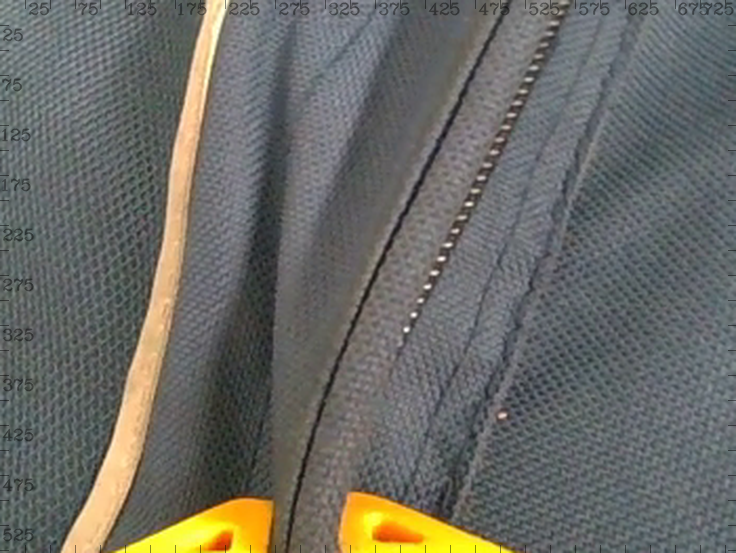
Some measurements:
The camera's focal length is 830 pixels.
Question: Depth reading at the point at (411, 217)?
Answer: ~9 centimetres

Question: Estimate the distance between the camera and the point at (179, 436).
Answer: ~11 centimetres

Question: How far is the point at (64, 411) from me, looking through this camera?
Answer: ~12 centimetres

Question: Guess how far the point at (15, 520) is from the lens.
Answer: ~12 centimetres

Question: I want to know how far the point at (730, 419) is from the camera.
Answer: ~10 centimetres

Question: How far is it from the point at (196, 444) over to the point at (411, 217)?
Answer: ~5 centimetres

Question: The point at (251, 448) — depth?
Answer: ~11 centimetres

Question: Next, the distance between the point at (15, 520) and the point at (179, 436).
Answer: ~3 centimetres

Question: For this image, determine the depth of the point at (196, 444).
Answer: ~11 centimetres

